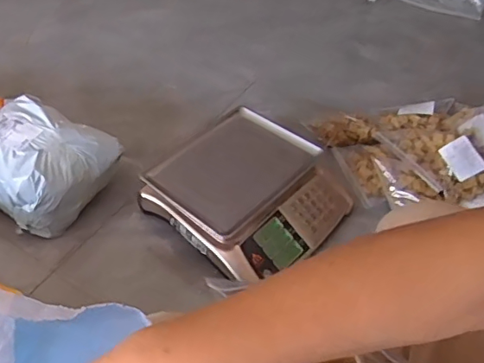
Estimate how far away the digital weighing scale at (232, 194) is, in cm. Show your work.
Endpoints: (191, 246), (321, 147)
Physical size ≈ 34.4 cm
Apparent size = √((321 − 191)² + (246 − 147)²) = 163 px
Focal length ≈ 510 px
Distance = focal length × physical size ÷ apparent size = 510 × 34.4 ÷ 163 = 107.6 cm
